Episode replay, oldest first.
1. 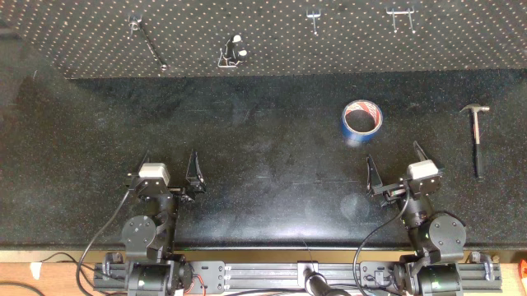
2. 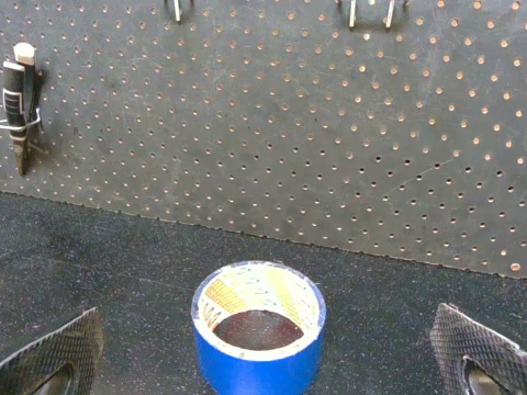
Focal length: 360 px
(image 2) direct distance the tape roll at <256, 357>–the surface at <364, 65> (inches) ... 9.6
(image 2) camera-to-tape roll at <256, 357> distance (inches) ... 8.0
